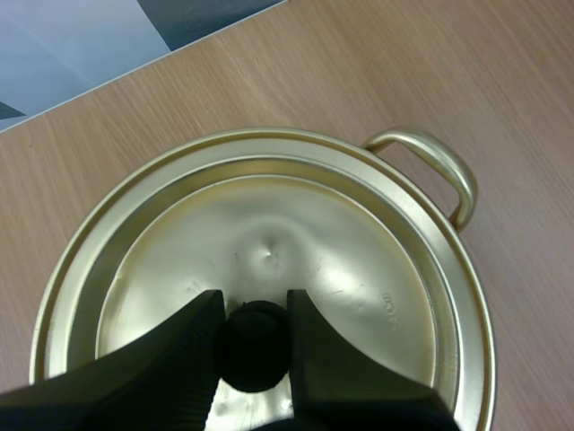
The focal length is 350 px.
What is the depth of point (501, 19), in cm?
24.7
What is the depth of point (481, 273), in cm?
21.5
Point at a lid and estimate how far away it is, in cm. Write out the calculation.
Pixel: (262, 213)
Edge pixels: (69, 245), (481, 291)
Span in the image = √((481 − 69)² + (291 − 245)²) = 415 px
True span ≈ 15.6 cm
Depth = focal length × true span ÷ span in the image = 350 × 15.6 ÷ 415 = 13.2 cm
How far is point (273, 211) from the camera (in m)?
0.145
